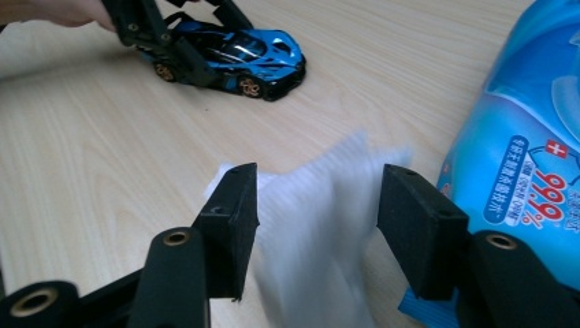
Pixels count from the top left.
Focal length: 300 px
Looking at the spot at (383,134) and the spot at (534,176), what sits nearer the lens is the spot at (534,176).
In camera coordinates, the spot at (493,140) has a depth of 12 centimeters.
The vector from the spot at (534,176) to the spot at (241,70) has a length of 20 centimeters.
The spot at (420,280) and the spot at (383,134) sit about 15 centimeters from each other.
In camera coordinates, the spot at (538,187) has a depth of 10 centimeters.
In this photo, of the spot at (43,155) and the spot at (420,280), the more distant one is the spot at (43,155).
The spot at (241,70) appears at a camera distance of 24 centimeters.
